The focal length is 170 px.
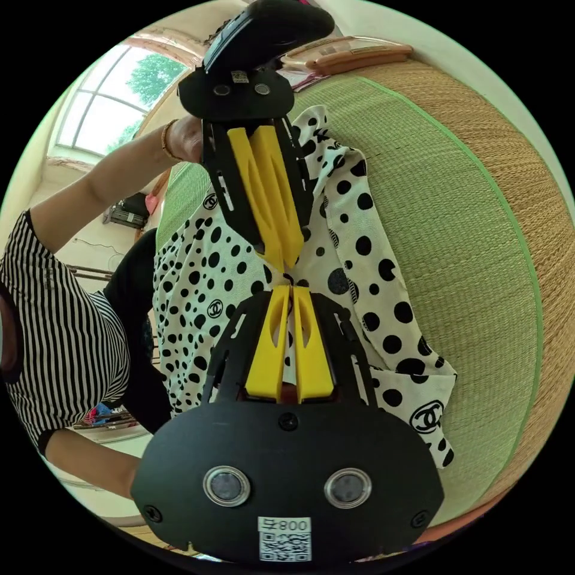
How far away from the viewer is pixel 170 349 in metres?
0.287

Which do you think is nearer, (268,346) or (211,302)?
(268,346)

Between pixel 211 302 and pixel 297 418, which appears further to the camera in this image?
pixel 211 302

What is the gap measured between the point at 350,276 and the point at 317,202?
8.8cm

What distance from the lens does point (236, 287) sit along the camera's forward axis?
22.3 centimetres

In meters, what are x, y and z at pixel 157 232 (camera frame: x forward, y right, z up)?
(0.398, -0.399, 0.183)

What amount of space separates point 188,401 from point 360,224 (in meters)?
0.410

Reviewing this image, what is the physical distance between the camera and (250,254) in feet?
0.711

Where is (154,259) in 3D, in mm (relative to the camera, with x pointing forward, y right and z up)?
(372, -370, 90)

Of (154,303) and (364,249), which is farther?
(154,303)

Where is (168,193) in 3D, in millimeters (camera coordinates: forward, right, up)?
(418, -402, 332)

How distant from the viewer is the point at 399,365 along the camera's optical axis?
12.0cm

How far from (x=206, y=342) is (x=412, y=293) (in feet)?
0.895

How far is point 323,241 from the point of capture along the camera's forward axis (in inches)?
6.51

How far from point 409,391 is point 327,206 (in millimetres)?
196

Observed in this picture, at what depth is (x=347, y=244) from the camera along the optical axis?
153 mm

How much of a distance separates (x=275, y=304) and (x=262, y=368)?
0.140ft

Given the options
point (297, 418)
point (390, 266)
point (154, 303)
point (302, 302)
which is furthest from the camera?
point (154, 303)

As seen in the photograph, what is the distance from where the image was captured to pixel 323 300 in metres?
0.104

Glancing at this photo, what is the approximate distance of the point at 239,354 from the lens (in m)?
0.071

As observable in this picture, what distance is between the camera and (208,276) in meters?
0.259

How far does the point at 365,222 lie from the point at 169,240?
0.409 m

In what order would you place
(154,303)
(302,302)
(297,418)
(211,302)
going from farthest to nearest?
(154,303), (211,302), (302,302), (297,418)
